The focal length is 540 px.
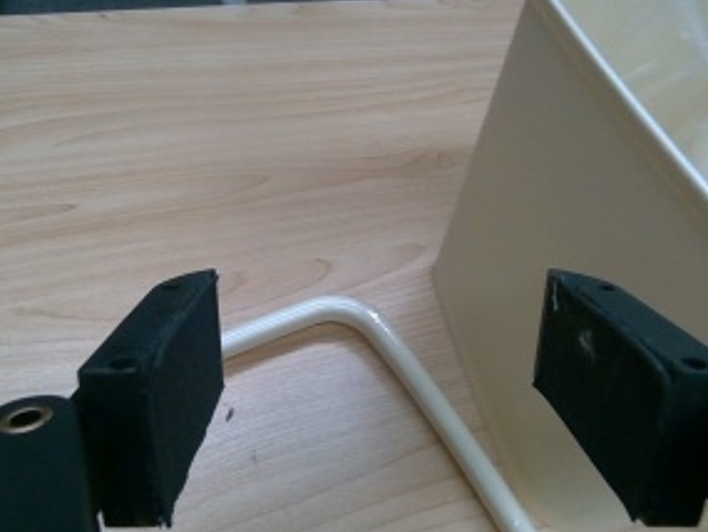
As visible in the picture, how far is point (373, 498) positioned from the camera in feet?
0.662

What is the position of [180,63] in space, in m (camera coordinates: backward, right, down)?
(-0.339, -0.111, -0.128)

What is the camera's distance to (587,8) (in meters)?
0.174

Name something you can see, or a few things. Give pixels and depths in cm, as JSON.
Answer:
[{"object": "bin wall", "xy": [560, 205], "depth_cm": 15.6}]

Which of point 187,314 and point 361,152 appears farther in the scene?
point 361,152

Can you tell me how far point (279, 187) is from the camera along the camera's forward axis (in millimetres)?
288

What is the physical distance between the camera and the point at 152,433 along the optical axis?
60 millimetres

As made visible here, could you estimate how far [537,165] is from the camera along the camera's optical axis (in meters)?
0.167

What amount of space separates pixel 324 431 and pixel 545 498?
8.6 cm

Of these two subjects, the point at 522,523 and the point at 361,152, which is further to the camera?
the point at 361,152

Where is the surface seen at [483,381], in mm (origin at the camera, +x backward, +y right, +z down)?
(-227, 54, 48)

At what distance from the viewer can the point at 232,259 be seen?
25.7 cm

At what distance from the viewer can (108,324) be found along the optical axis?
227mm

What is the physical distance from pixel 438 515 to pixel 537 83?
0.154 m

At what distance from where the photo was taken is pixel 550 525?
20.6 cm

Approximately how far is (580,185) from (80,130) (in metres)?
0.264

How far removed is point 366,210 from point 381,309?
62 millimetres

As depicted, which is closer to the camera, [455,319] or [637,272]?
[637,272]
